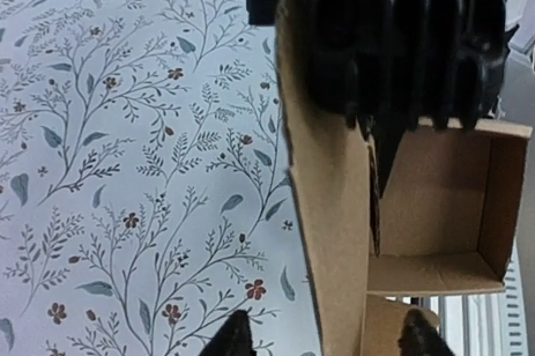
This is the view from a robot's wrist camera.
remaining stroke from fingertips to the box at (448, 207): 15.8 centimetres.
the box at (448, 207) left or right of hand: Right.
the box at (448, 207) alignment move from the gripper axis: Right: 8.7 centimetres, down: 7.8 centimetres.
